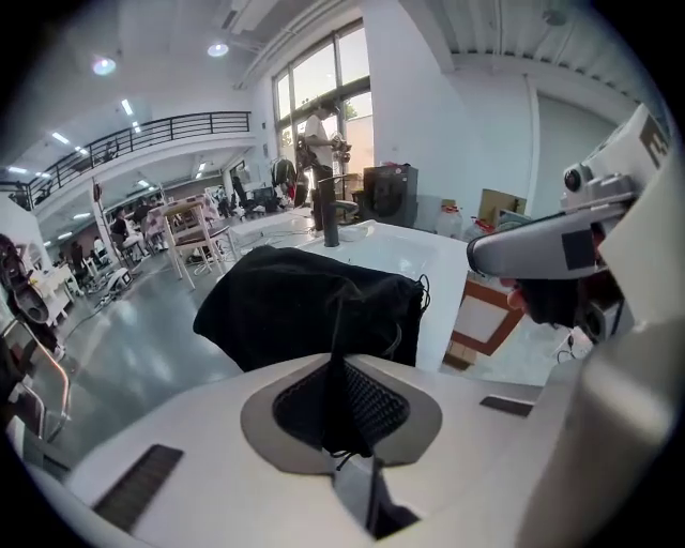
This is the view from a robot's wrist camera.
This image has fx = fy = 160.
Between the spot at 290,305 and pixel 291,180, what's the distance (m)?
4.61 metres.
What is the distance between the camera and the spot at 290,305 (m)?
0.14 metres.
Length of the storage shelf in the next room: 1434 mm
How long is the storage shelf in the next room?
The storage shelf in the next room is 1434 mm long.
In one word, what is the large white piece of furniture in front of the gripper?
Table
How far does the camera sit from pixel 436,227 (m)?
1.65 metres.
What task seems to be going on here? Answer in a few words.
Handling a black cloth item
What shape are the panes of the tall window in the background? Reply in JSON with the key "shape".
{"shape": "rectangular"}
